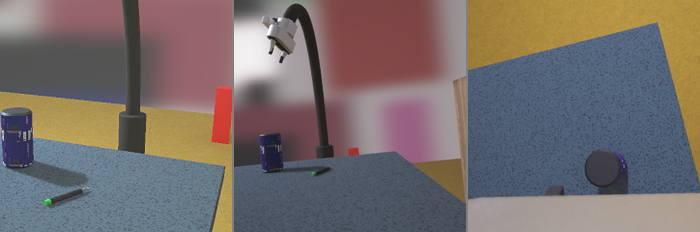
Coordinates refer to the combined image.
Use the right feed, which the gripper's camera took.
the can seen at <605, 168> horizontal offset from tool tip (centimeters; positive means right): -2
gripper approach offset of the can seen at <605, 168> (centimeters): 26
